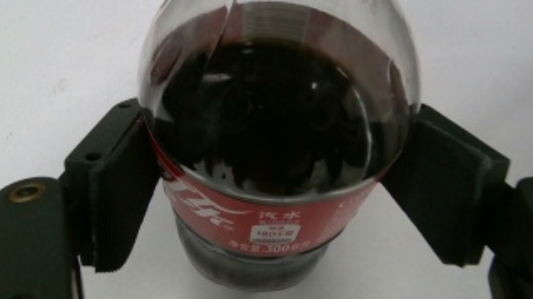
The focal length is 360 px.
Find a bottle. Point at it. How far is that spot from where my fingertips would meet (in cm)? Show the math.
Where the fingertips would meet: pixel (274, 123), depth ≈ 11.2 cm
Bottle: pixel (279, 76), depth ≈ 6.9 cm
Ahead = object depth − fingertip depth = 6.9 − 11.2 = -4.3 cm
Right of the fingertips ≈ -0.3 cm
Down from the fingertips ≈ -1.0 cm
Total distance = √(ahead² + right² + down²) = √((-4.3)² + (-0.3)² + (-1.0)²) = 4.4 cm
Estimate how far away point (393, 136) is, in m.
0.078
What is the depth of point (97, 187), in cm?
7.1
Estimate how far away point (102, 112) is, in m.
0.219
